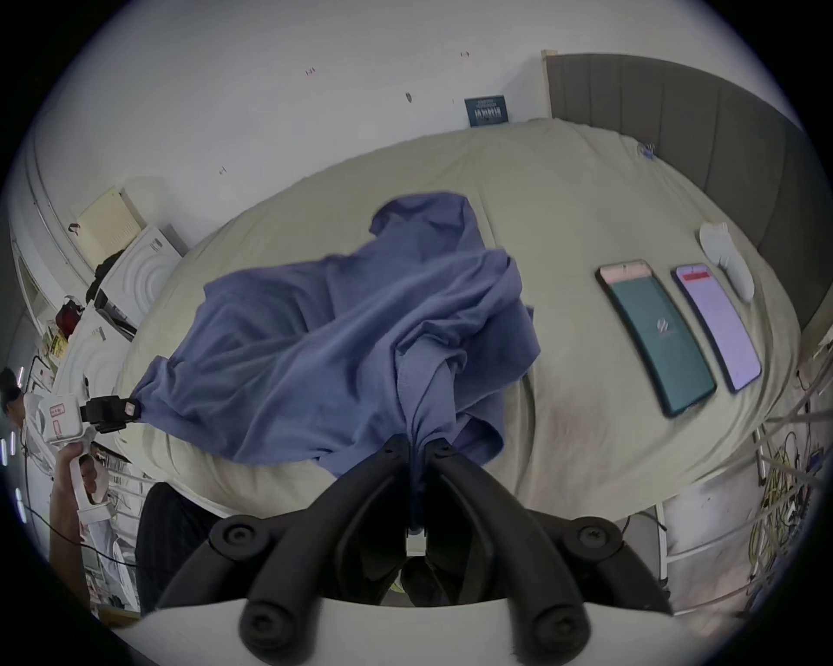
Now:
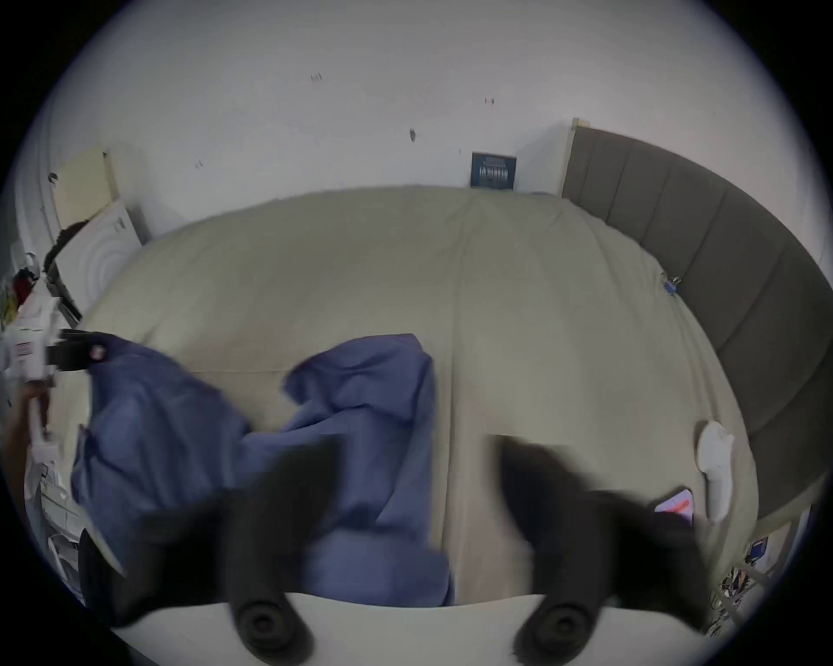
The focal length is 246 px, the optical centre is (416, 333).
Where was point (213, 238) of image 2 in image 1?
[268, 210]
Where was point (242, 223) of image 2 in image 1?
[291, 194]
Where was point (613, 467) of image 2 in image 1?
[617, 235]
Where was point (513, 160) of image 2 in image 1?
[501, 98]
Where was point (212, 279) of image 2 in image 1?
[286, 222]
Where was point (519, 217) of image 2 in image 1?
[514, 133]
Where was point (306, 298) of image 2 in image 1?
[372, 200]
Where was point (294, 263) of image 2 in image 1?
[353, 191]
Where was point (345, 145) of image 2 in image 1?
[356, 120]
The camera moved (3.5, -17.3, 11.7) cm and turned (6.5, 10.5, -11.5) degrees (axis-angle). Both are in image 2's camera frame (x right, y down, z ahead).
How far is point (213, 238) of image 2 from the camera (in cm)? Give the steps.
Same point in image 1: (268, 210)
Lens distortion: too large to triangulate
Depth by eye: about 48.0 cm
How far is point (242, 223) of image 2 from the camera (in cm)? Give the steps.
Same point in image 1: (291, 194)
Lens distortion: too large to triangulate
Depth by eye: about 52.4 cm
